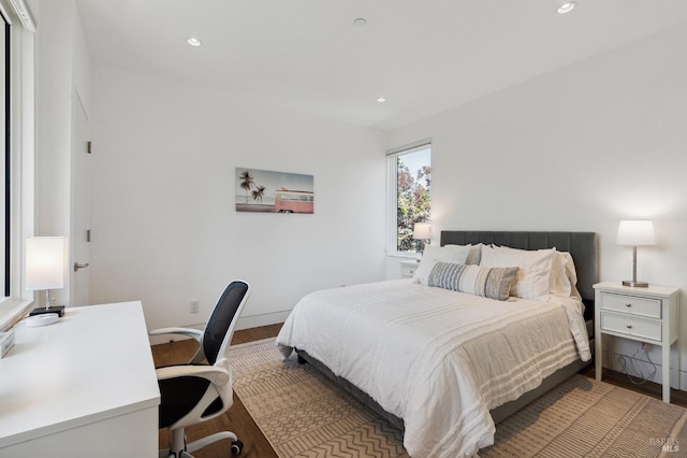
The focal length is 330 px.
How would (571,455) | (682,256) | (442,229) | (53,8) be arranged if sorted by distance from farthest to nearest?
(442,229) → (682,256) → (53,8) → (571,455)

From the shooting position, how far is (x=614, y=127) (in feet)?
9.07

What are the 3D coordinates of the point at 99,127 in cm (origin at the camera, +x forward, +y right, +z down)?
(304, -228, -95)

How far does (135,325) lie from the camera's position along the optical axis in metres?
1.62

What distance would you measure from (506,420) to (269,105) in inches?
153

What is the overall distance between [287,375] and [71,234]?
72.7 inches

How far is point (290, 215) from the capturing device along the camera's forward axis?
4.18m

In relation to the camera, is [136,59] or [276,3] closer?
[276,3]

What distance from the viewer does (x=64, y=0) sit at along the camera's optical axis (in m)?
2.11

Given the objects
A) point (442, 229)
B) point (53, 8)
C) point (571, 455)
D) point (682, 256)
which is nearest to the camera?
point (571, 455)

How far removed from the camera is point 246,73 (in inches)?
126

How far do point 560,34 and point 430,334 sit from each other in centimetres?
252

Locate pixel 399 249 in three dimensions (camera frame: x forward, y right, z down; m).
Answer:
(5.01, 0.87, 0.32)

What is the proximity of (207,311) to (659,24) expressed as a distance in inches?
184

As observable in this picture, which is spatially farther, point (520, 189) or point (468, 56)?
point (520, 189)

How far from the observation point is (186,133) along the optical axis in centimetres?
347

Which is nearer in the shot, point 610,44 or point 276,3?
point 276,3

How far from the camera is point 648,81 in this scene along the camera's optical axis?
102 inches

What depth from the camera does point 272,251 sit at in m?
4.04

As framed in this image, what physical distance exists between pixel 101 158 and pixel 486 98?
13.2ft

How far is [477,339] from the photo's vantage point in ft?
5.93

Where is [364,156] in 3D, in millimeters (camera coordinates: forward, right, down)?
(4875, 314, -1086)

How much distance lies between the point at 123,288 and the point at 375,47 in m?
3.21
